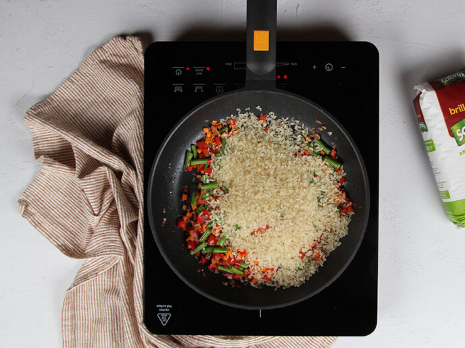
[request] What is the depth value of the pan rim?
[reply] Depth: 63.7 cm.
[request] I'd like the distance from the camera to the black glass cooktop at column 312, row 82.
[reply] Its depth is about 67.6 cm.
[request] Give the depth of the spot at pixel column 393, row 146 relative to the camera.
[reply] Roughly 72.2 cm from the viewpoint.
